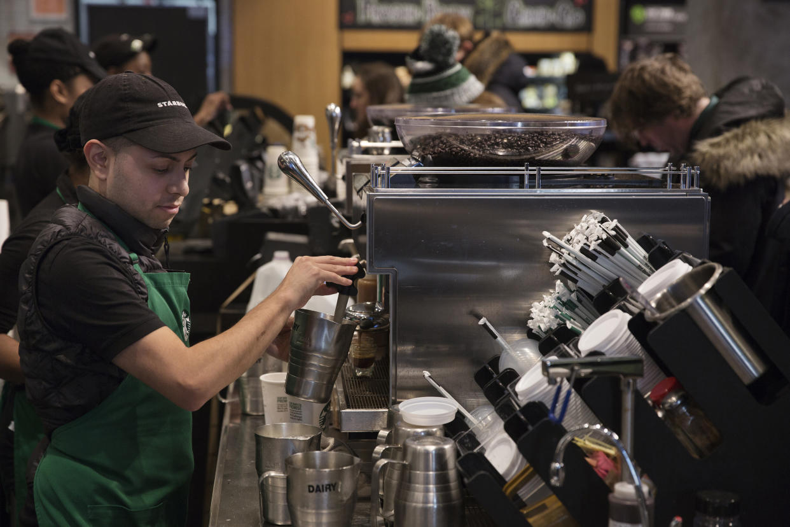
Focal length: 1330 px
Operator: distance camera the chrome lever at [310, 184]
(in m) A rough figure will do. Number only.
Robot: 2.37
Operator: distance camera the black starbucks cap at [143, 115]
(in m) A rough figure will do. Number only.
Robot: 2.25
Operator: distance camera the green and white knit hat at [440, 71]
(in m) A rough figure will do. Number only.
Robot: 4.22
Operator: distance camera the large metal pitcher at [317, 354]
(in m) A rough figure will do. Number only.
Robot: 2.35
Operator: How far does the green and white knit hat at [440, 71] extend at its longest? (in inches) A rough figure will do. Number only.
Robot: 10
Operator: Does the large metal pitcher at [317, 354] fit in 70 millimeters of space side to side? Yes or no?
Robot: No.
